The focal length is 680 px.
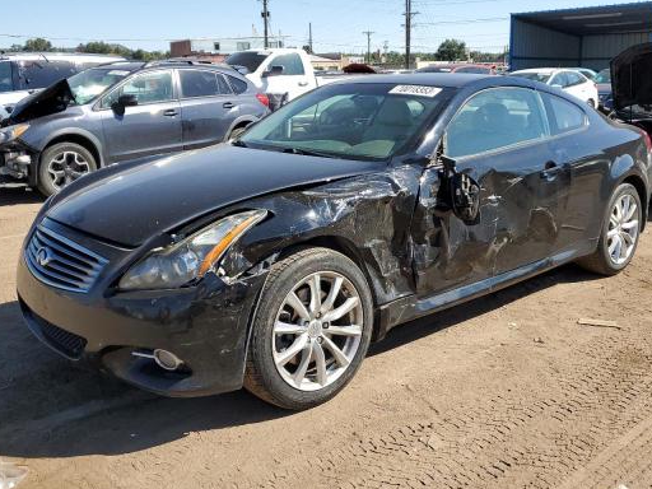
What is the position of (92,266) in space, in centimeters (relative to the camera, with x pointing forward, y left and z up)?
(306, 105, -10)

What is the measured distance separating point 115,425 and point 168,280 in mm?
813

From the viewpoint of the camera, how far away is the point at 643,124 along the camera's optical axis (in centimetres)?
791

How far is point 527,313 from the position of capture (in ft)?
15.1

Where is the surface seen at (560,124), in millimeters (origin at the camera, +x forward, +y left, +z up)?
(4796, -1668, 854)

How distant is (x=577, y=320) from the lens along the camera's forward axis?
14.7 ft

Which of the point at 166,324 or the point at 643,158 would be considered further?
the point at 643,158

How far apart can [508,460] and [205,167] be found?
217cm

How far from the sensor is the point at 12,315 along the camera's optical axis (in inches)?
179

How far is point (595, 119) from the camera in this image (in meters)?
5.20

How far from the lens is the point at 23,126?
835 cm

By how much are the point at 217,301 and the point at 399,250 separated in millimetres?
1105

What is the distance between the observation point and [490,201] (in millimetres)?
4018

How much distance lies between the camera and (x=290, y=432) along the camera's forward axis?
3.15m

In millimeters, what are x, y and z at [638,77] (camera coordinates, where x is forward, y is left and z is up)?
(8022, -3721, 1993)

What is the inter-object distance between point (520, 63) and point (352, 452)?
3116 cm

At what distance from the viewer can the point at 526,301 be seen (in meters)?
4.85

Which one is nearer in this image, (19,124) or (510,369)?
(510,369)

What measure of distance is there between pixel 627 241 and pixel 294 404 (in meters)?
3.49

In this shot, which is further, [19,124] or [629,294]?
[19,124]

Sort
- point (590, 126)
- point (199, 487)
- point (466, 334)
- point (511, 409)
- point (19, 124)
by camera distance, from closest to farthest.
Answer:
1. point (199, 487)
2. point (511, 409)
3. point (466, 334)
4. point (590, 126)
5. point (19, 124)

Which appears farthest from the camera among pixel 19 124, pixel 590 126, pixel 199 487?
pixel 19 124

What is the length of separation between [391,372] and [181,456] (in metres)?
1.27
